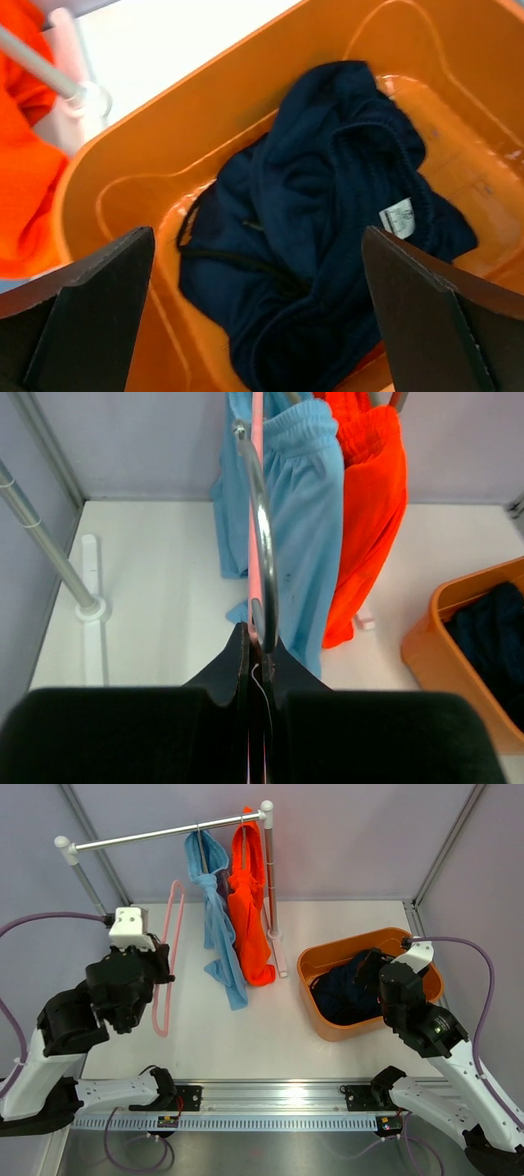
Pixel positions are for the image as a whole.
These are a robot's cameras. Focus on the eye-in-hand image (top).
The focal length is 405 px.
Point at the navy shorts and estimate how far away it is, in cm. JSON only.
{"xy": [330, 241], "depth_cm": 35.3}
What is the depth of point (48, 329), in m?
0.078
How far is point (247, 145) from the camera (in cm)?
44.2
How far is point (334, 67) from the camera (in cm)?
40.4
